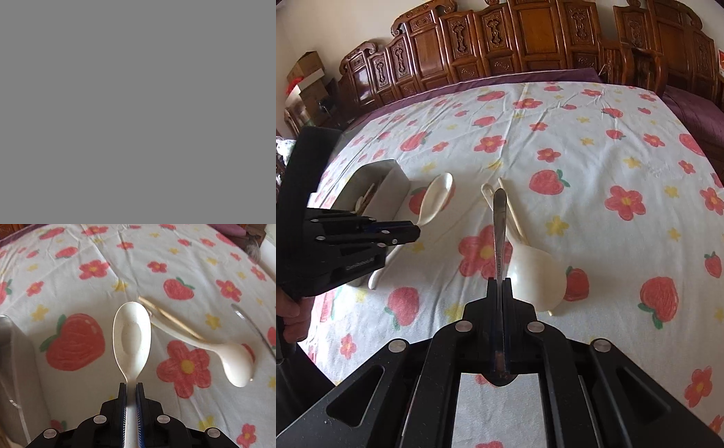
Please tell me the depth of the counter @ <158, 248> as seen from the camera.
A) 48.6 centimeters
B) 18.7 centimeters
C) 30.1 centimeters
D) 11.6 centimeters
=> C
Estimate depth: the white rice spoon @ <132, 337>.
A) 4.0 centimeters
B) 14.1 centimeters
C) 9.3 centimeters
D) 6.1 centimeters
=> B
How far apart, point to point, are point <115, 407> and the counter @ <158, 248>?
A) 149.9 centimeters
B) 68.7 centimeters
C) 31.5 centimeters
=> C
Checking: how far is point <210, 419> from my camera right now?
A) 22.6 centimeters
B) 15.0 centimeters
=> B
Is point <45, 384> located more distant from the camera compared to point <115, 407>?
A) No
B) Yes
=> B
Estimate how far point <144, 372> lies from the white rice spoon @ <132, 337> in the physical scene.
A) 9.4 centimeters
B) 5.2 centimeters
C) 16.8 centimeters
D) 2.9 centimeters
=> B
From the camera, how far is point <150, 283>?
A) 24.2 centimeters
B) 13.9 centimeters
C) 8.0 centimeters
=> A
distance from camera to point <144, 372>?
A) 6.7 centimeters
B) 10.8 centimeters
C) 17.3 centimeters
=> C
